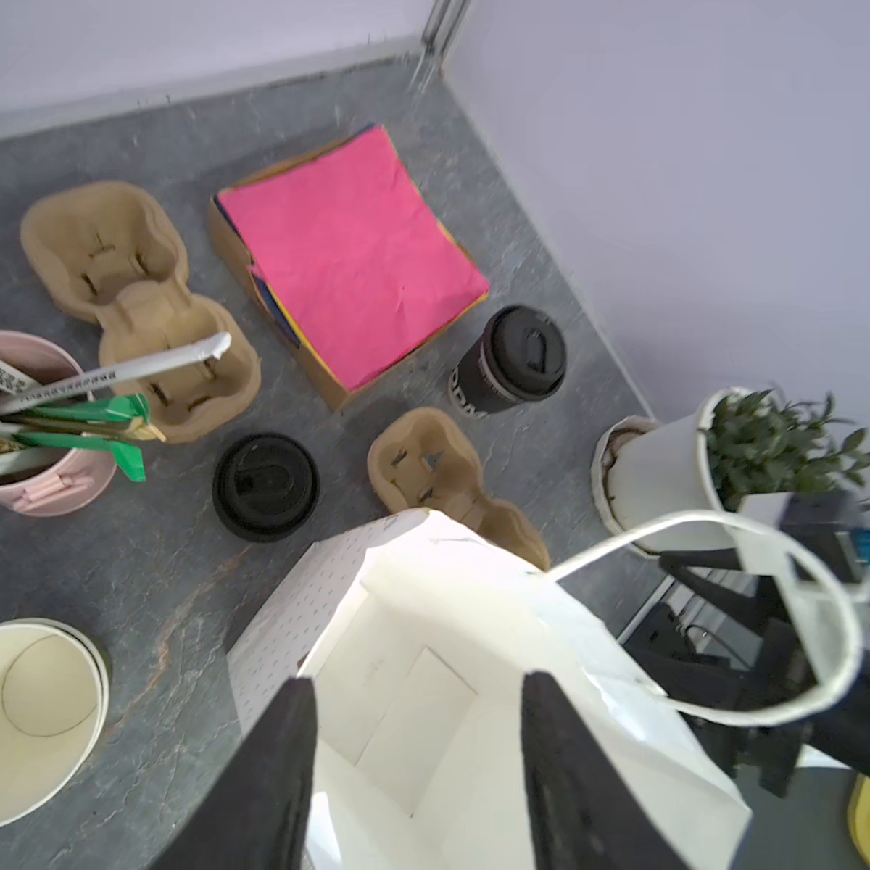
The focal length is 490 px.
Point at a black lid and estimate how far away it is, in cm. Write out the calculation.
Pixel: (268, 475)
Edge pixels: (231, 445), (297, 527)
Size in pixels = √((297 − 231)² + (527 − 445)²) = 105 px
True size ≈ 8.7 cm
Depth = focal length × true size / size in pixels = 490 × 8.7 / 105 = 40.6 cm
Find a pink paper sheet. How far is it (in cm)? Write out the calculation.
Pixel: (365, 270)
Edge pixels: (298, 167), (418, 344)
Size in pixels = √((418 − 298)² + (344 − 167)²) = 214 px
True size ≈ 20.0 cm
Depth = focal length × true size / size in pixels = 490 × 20.0 / 214 = 45.8 cm
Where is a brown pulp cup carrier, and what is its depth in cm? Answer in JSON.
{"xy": [99, 237], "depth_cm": 42.1}
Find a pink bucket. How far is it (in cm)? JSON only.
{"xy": [56, 481], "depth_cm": 29.9}
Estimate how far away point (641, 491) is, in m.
0.51
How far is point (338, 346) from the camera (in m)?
0.45
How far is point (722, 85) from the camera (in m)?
0.47
